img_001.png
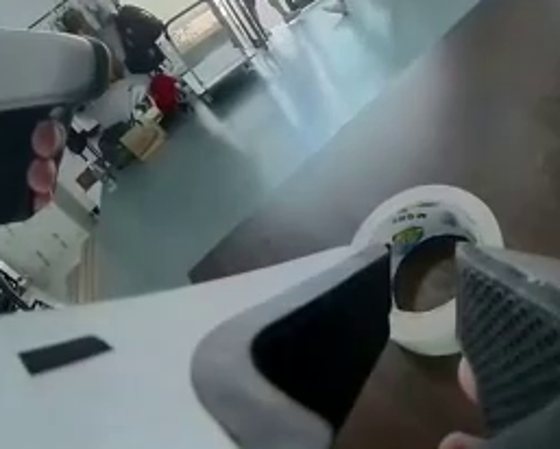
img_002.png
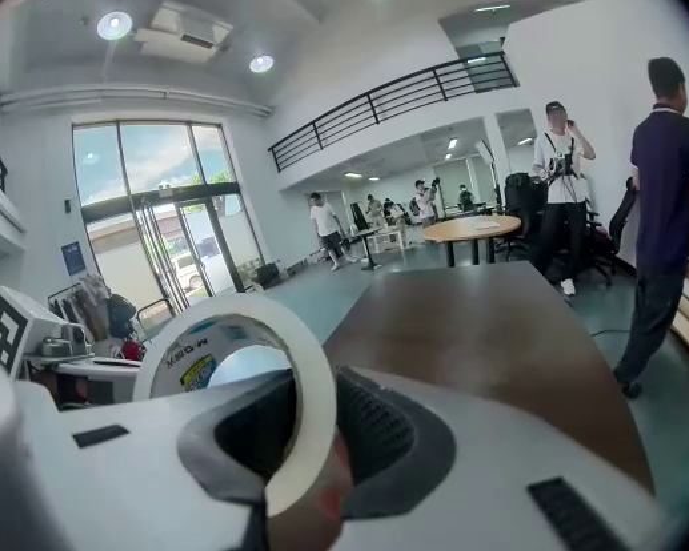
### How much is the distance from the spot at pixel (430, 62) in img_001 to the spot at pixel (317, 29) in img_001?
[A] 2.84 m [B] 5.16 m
A

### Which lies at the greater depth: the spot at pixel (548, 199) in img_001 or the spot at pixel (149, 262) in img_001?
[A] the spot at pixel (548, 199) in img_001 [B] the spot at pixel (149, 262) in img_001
B

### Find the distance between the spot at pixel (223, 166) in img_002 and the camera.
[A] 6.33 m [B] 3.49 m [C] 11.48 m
B

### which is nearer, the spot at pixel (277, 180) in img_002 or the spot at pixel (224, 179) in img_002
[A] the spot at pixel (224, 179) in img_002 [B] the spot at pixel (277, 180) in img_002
A

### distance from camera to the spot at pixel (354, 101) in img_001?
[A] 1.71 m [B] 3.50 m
A

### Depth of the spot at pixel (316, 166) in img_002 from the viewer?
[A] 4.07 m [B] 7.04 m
A

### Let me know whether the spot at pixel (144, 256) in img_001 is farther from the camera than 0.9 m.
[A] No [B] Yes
B

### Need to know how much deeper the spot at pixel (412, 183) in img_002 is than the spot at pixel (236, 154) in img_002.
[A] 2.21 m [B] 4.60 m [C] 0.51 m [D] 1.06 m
A

